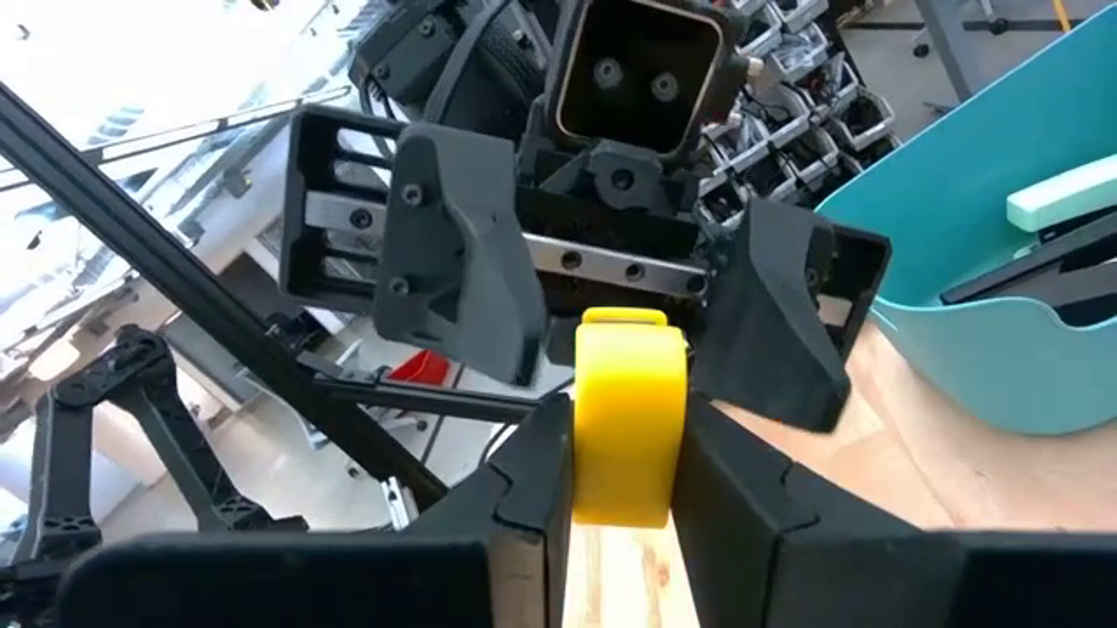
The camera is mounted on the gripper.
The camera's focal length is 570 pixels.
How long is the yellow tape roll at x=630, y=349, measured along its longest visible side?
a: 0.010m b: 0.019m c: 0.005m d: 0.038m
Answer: d: 0.038m
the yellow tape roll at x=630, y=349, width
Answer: 0.017m
